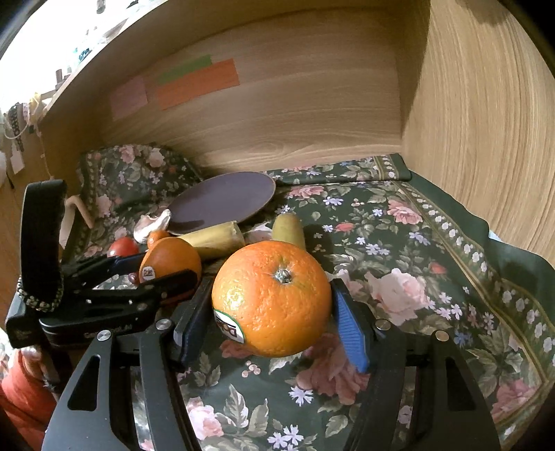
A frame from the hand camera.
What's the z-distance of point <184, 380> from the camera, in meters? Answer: I'd say 0.120 m.
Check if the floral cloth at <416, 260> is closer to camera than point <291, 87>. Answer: yes
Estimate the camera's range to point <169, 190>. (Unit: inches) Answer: Close to 16.5 in.
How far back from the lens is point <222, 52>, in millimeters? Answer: The depth is 311 mm.
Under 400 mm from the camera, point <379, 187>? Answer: yes
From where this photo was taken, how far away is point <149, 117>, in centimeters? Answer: I'd say 41.6 cm.
